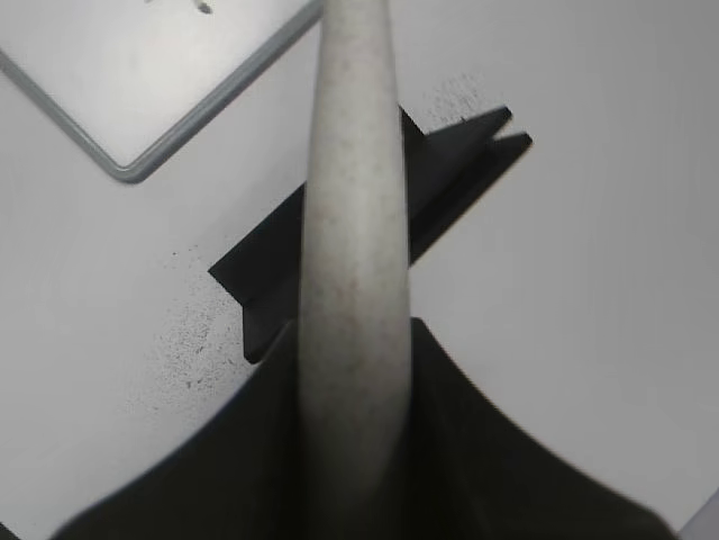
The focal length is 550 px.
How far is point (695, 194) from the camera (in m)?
0.396
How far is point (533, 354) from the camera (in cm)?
38.3
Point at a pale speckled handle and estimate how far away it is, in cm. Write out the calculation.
Position in the image: (355, 366)
Edge pixels: (302, 263), (407, 263)
Apparent size = 407 − 302 = 105 px
Real size ≈ 1.7 cm
Distance from the camera = focal length × real size ÷ apparent size = 550 × 1.7 ÷ 105 = 8.9 cm
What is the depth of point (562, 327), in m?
0.385
